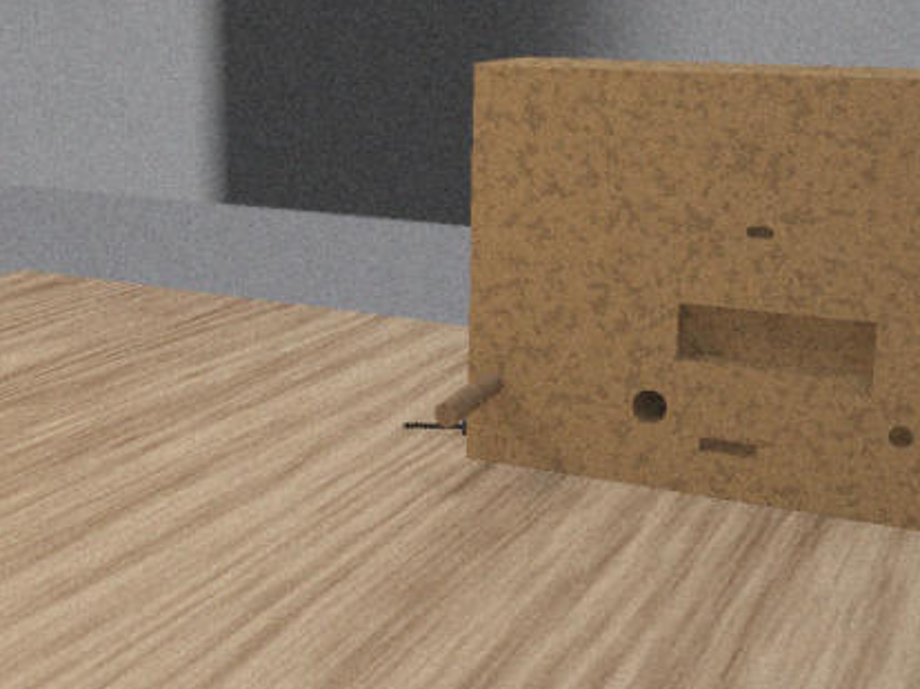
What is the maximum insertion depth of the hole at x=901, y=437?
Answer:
0.005 meters
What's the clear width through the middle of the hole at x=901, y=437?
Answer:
0.008 meters
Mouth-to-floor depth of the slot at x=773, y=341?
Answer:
0.010 meters
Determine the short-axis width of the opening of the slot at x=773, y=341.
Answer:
0.021 meters
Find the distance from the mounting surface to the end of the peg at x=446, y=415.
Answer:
0.045 meters
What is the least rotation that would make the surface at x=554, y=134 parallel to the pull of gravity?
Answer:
0 degrees
